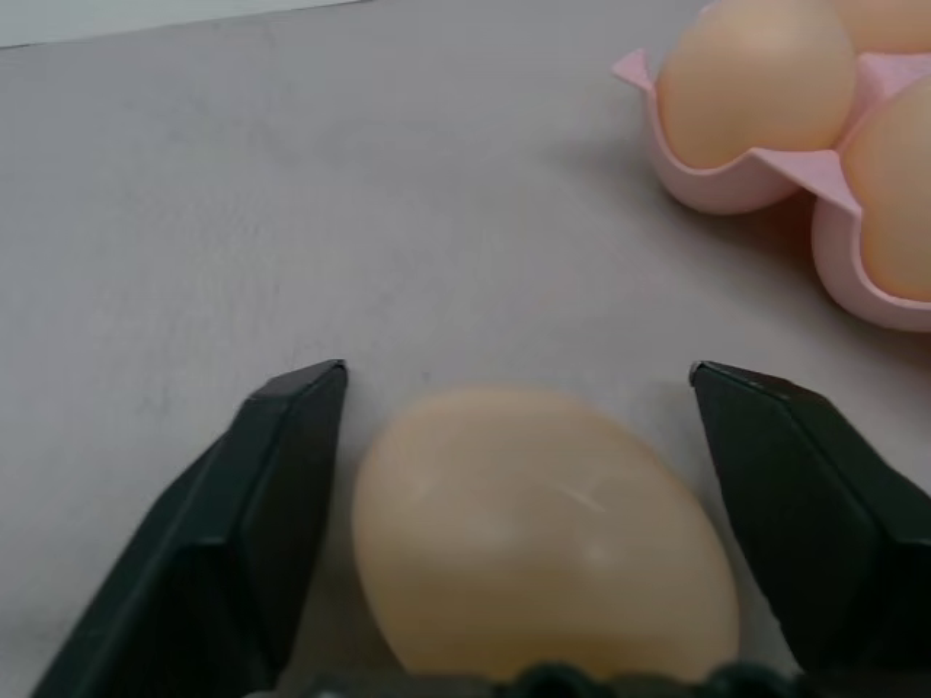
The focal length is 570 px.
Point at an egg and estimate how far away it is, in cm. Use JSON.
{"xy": [543, 537], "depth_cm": 6.7}
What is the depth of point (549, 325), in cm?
11.4
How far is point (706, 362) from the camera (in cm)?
9.9
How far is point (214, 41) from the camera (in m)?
0.160
